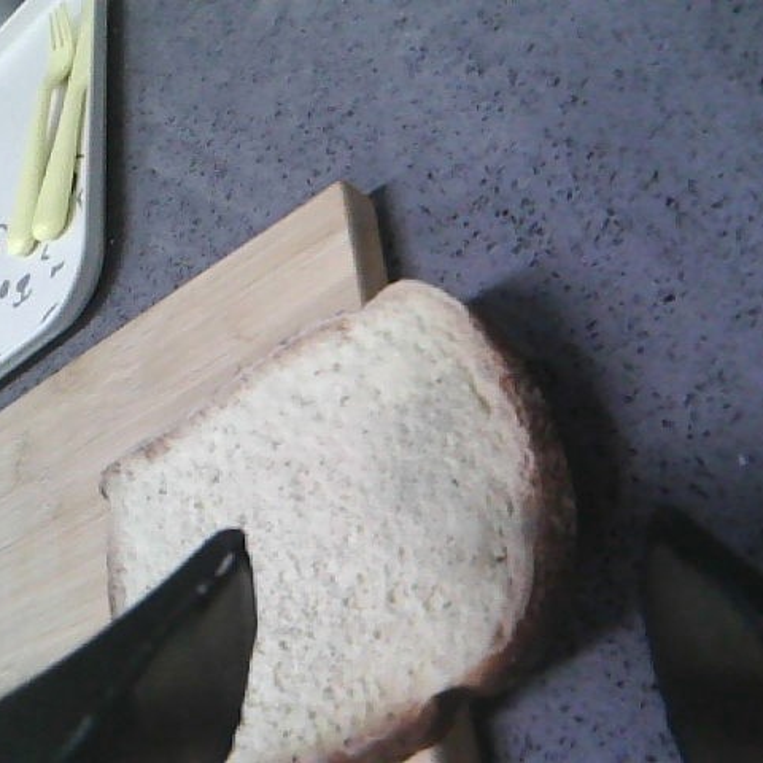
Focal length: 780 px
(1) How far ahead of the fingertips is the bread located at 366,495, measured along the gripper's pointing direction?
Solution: approx. 0.062 m
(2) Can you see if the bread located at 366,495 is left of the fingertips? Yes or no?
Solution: yes
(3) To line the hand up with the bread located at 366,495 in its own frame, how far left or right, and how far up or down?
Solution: 0.020 m left / 0.022 m down
